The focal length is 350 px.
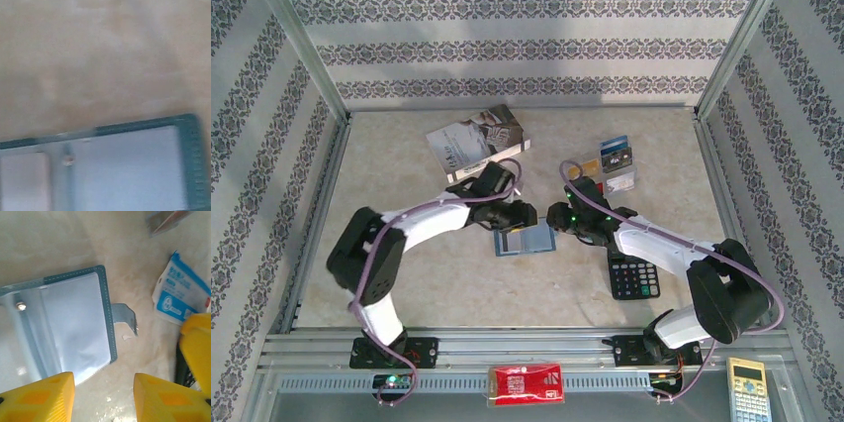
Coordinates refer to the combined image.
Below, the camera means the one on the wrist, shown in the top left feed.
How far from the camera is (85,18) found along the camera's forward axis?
21.1 cm

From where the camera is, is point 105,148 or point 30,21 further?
point 30,21

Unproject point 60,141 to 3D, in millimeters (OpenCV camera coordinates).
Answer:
(-26, 21, 209)

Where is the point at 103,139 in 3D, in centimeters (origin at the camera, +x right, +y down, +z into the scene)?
(-0.1, 1.8, 18.7)

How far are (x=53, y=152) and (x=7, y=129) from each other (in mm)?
46

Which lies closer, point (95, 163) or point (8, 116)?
point (95, 163)

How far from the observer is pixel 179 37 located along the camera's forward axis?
0.585ft

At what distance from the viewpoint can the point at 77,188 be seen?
0.190 metres

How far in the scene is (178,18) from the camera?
0.589ft

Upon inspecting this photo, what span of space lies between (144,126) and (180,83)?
2.9 centimetres

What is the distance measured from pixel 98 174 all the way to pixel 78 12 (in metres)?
0.097

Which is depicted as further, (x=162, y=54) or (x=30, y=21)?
(x=30, y=21)

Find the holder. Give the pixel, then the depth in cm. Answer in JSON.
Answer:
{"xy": [104, 204], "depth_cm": 18.0}

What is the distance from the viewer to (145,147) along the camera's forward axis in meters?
0.174

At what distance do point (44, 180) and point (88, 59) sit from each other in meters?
0.074

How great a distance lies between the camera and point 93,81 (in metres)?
0.203

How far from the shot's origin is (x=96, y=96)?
201 millimetres

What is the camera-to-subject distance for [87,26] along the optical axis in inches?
8.25
